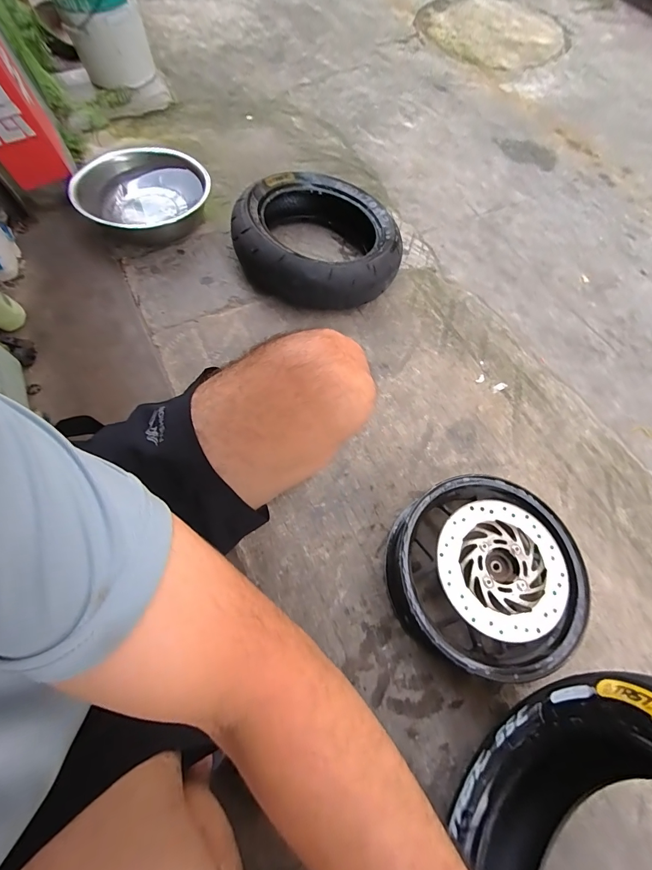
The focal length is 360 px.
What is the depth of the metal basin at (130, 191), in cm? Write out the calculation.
Edge pixels: (66, 191), (211, 191)
Real size ≈ 38.9 cm
Size in pixels = 211 - 66 = 145 px
Depth = focal length · real size / size in pixels = 360 · 38.9 / 145 = 96.6 cm
